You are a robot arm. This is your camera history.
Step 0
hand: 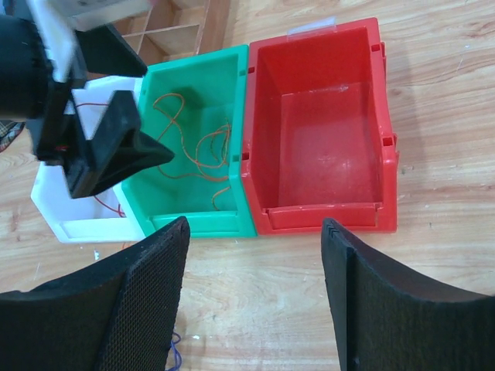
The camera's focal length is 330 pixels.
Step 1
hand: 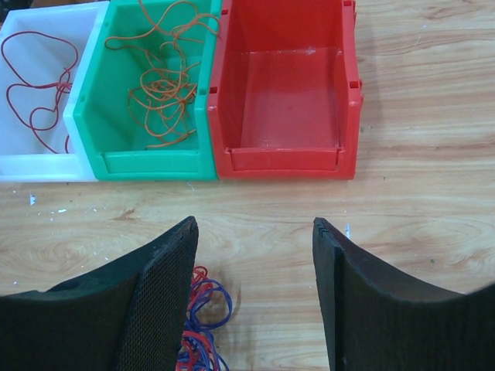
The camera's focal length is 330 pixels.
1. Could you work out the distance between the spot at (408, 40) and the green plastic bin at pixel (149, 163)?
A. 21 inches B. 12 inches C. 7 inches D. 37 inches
B
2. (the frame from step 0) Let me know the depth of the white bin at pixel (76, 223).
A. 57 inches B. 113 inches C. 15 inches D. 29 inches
C
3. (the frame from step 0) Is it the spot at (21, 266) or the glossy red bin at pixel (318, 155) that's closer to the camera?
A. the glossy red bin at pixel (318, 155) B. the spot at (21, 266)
A
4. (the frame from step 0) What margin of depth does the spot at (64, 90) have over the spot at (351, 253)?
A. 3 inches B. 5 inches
A
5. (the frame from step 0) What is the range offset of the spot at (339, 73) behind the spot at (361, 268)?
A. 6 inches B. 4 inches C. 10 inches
C
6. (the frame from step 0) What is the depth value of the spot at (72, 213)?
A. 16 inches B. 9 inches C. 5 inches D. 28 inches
A
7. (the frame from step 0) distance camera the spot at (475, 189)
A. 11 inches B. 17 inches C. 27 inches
A
